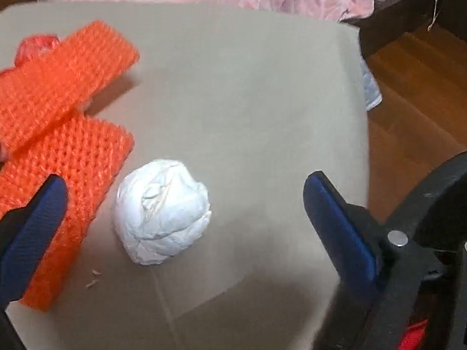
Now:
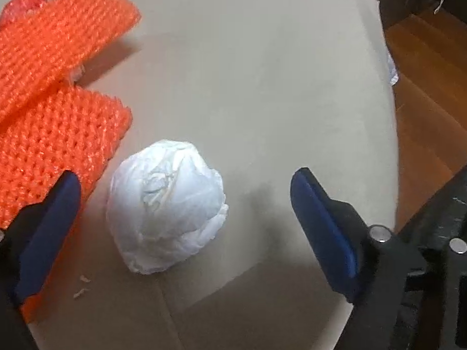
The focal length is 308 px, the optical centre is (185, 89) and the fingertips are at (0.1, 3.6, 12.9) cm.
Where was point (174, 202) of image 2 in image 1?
[167, 206]
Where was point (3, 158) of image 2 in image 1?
[25, 175]
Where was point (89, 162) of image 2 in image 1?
[99, 178]
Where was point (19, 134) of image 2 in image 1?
[39, 155]
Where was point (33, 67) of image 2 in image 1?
[50, 99]
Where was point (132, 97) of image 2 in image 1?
[134, 124]
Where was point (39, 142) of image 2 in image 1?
[56, 162]
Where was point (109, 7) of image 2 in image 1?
[113, 48]
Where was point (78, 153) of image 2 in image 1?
[90, 170]
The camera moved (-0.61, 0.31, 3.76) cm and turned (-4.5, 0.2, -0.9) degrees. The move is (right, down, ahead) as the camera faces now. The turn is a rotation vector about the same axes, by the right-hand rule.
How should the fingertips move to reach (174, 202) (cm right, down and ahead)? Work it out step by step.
Same point in image 1: (167, 206)
Lens distortion: too large to triangulate
Estimated depth ≈ 11.4 cm
Right of the camera ≈ -0.4 cm
Down from the camera ≈ 4.4 cm
Offset = (right, down, depth) - fingertips = (-0.4, 4.4, 11.4) - (0.1, 3.6, 12.9) = (-0.5, 0.8, -1.5) cm
If I closed now, would that point be between the fingertips? yes
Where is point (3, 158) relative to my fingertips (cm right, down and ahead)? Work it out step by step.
Same point in image 1: (25, 175)
Lens distortion: too large to triangulate
Estimated depth ≈ 15.6 cm
Right of the camera ≈ -10.8 cm
Down from the camera ≈ 4.1 cm
Offset = (right, down, depth) - fingertips = (-10.8, 4.1, 15.6) - (0.1, 3.6, 12.9) = (-10.9, 0.5, 2.7) cm
If I closed now, would that point be between the fingertips? no
